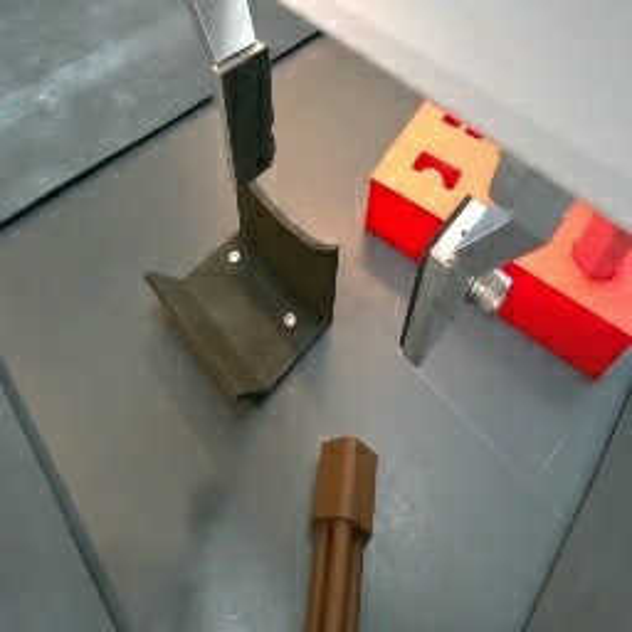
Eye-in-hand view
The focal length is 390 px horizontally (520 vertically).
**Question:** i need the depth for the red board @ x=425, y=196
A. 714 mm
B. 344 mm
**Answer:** B

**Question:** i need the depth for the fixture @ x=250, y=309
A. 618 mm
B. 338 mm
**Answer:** B

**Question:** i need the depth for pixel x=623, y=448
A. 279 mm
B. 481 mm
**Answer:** A

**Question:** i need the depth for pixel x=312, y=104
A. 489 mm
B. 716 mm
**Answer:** A

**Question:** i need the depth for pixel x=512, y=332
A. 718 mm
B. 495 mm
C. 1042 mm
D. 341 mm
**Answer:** D

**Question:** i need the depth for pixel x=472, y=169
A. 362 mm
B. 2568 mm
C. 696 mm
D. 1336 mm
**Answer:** A

